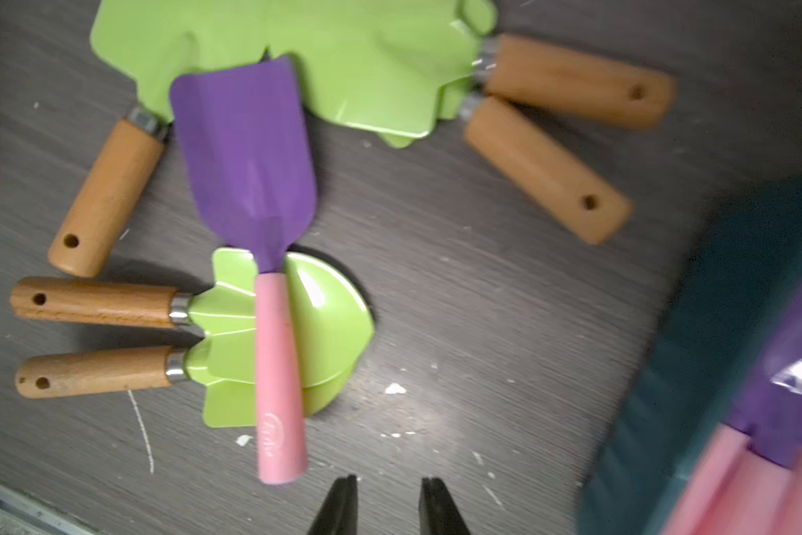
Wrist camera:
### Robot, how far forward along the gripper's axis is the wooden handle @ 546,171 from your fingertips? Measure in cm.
9.8 cm

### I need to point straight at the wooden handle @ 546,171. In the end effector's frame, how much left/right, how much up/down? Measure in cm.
6.5 cm right, then 6.4 cm up

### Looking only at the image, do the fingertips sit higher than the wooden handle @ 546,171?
No

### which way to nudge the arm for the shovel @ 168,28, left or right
Left

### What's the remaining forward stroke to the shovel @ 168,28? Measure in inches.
6.1 in

